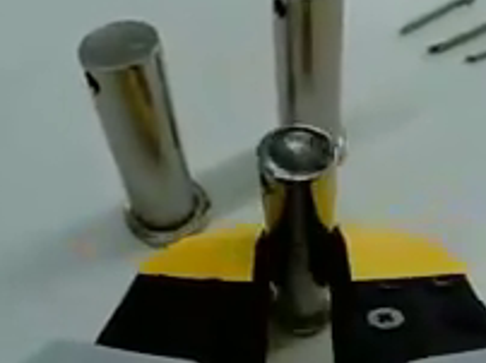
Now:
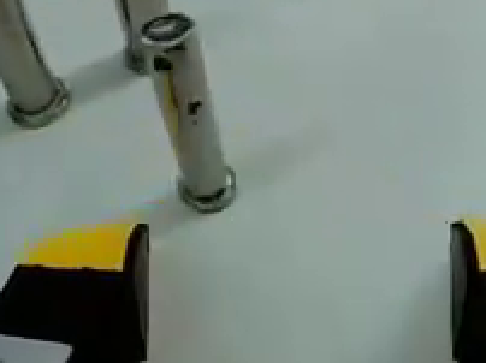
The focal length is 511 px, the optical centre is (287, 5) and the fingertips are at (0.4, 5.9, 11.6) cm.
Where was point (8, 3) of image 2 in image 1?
[157, 107]
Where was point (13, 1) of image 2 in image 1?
[163, 106]
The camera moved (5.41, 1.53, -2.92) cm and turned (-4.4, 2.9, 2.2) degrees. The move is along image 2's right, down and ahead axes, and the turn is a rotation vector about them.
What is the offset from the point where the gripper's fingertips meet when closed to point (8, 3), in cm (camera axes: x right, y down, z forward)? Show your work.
Match in image 1: (157, 107)
Lens distortion: too large to triangulate
Estimated depth ~ 14.9 cm
Right of the camera ~ -9.1 cm
Down from the camera ~ -0.1 cm
From the fingertips = (right, down, depth) - fingertips = (-9.1, -0.1, 14.9) - (0.4, 5.9, 11.6) = (-9.5, -6.0, 3.3) cm
Is that point where the fingertips would close? no
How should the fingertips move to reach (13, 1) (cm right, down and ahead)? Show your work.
Match in image 1: (163, 106)
Lens distortion: too large to triangulate
Estimated depth ~ 15.1 cm
Right of the camera ~ -9.0 cm
Down from the camera ~ -0.1 cm
From the fingertips = (right, down, depth) - fingertips = (-9.0, -0.1, 15.1) - (0.4, 5.9, 11.6) = (-9.4, -6.0, 3.5) cm
Is that point where the fingertips would close? no
